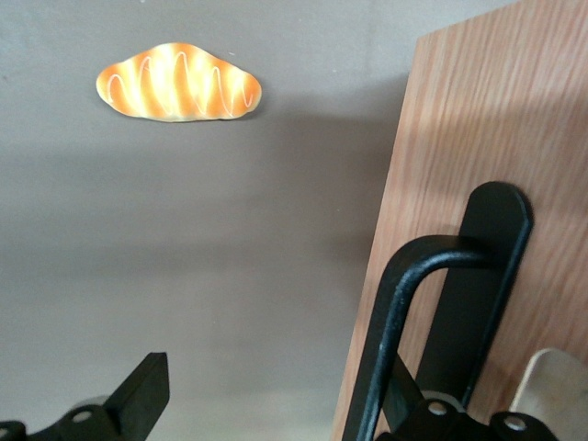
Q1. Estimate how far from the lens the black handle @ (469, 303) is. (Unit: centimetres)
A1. 13.6

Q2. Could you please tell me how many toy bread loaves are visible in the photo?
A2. Just one.

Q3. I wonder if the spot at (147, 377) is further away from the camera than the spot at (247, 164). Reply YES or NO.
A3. NO.

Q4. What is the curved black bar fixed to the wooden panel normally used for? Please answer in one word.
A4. Gripping

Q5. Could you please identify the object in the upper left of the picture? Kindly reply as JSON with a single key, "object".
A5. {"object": "toy bread loaf"}

